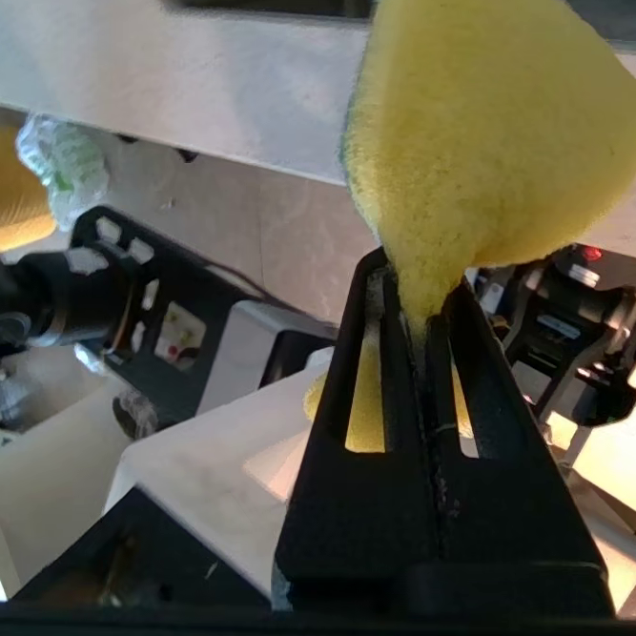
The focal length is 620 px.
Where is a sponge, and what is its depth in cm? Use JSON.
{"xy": [489, 121], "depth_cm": 11.8}
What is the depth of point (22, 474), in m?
1.728
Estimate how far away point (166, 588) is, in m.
0.257
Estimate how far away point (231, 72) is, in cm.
43.6
